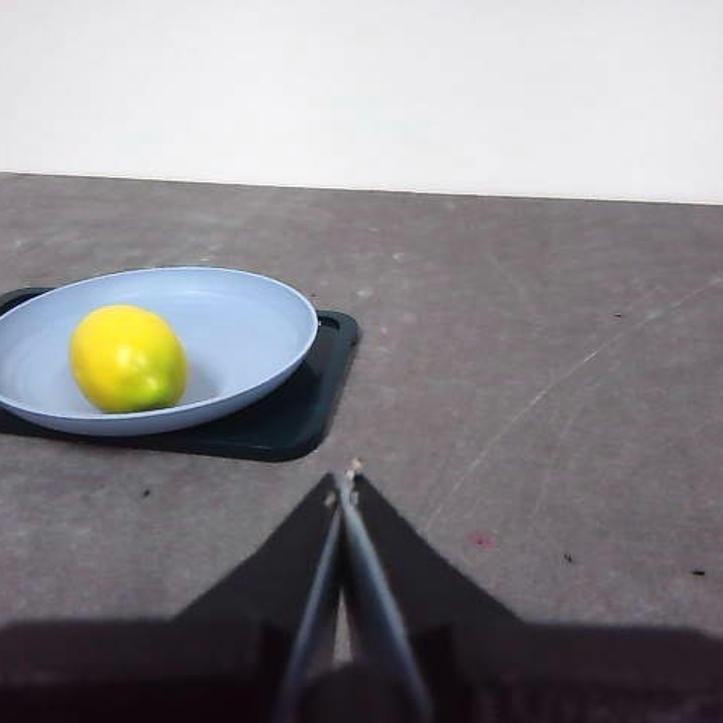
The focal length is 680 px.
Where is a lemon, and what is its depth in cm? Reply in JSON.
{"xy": [128, 362], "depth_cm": 34.4}
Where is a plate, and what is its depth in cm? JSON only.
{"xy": [246, 330], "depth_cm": 45.1}
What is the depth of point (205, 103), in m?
0.766
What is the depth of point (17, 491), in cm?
33.3
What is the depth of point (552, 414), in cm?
38.7
